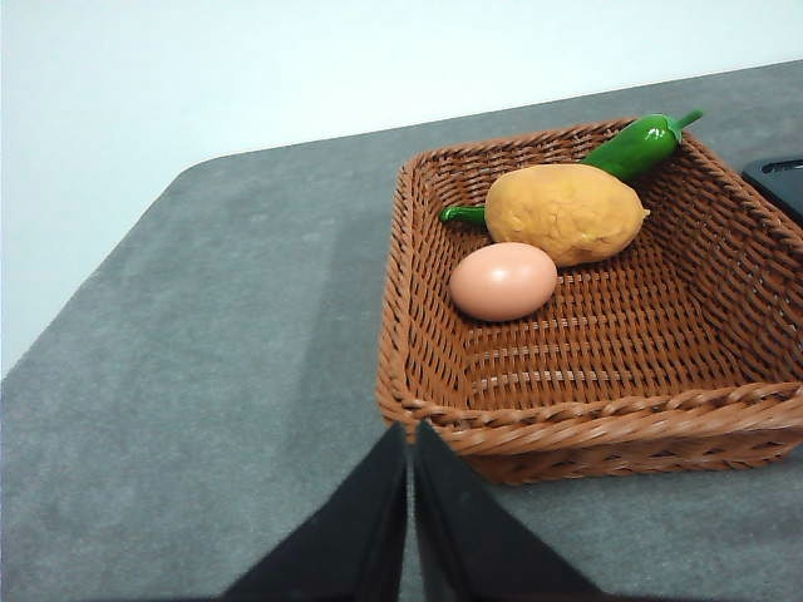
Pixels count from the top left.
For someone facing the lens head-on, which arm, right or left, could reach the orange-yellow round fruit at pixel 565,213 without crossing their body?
left
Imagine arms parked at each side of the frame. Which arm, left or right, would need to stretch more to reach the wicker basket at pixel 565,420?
left
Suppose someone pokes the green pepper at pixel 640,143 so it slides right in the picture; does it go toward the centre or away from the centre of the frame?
away from the centre
